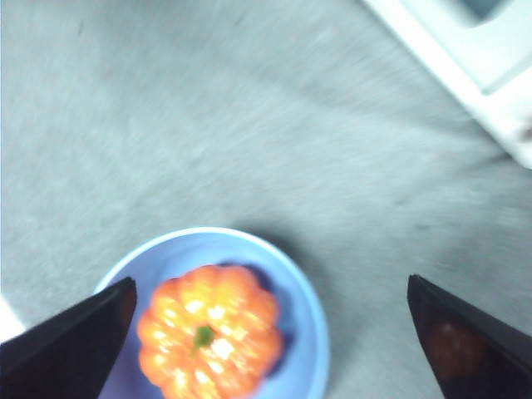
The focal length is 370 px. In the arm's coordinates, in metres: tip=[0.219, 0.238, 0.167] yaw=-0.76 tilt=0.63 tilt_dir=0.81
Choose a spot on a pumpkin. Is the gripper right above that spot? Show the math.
Pumpkin: pixel (211, 340)
Spot straight below the gripper: (272, 292)
Gap right in the picture ≈ -0.032 m
Gap up in the picture ≈ -0.025 m
Picture right, in the arm's axes = (cos(yaw), sin(yaw)) = (cos(-0.76), sin(-0.76)) = (0.725, -0.689)
Picture up, in the arm's axes = (-sin(yaw), cos(yaw)) = (0.689, 0.725)
Move = gap right × picture right + gap up × picture up = -0.032 × (0.725, -0.689) + (-0.025) × (0.689, 0.725) = (-0.040, 0.004) m
Target = tip + move = (0.219, 0.238) + (-0.040, 0.004) = (0.179, 0.242) m
Length of the move = √((-0.040)² + 0.004²) = 0.040 m
Lined up (within 0.02 m)? 0.040 ≥ 0.02, so no
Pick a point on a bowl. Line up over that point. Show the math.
Bowl: pixel (176, 253)
Spot straight below the gripper: (272, 292)
Gap right in the picture ≈ -0.058 m
Gap up in the picture ≈ 0.023 m
Picture right, in the arm's axes = (cos(yaw), sin(yaw)) = (cos(-0.76), sin(-0.76)) = (0.725, -0.689)
Picture up, in the arm's axes = (-sin(yaw), cos(yaw)) = (0.689, 0.725)
Move = gap right × picture right + gap up × picture up = -0.058 × (0.725, -0.689) + 0.023 × (0.689, 0.725) = (-0.026, 0.057) m
Target = tip + move = (0.219, 0.238) + (-0.026, 0.057) = (0.193, 0.295) m
Length of the move = √((-0.026)² + 0.057²) = 0.063 m
Lined up already (within 0.02 m)? 0.063 ≥ 0.02, so no
